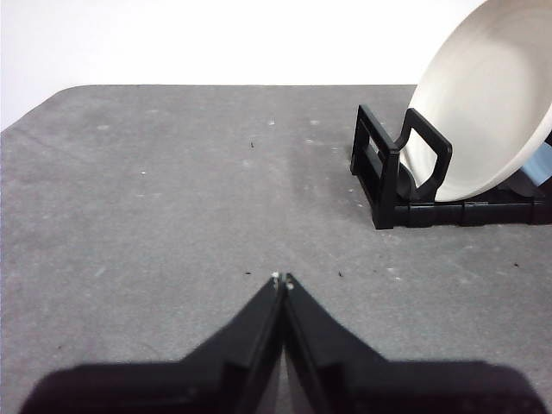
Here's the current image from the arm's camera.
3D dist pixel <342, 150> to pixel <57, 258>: 0.34 metres
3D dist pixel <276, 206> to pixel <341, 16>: 0.47 metres
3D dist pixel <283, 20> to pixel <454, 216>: 0.50 metres
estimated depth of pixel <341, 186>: 0.42 metres
